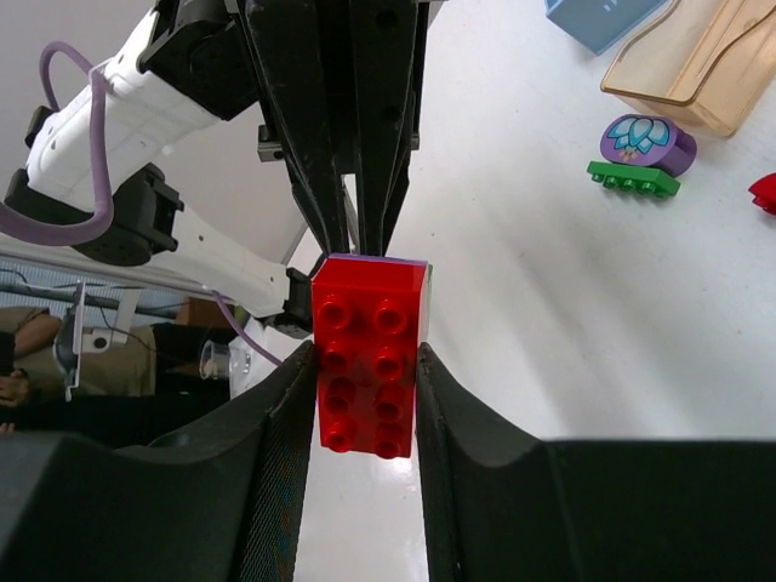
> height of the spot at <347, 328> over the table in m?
0.29
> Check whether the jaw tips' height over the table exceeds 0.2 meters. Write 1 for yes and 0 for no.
1
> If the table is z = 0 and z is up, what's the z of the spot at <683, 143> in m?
0.02
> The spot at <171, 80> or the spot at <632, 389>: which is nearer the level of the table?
spot at <632, 389>
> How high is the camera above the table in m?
0.36
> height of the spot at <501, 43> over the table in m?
0.00
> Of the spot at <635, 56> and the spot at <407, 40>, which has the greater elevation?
spot at <407, 40>
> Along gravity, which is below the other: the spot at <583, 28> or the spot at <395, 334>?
spot at <583, 28>
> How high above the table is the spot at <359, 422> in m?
0.28
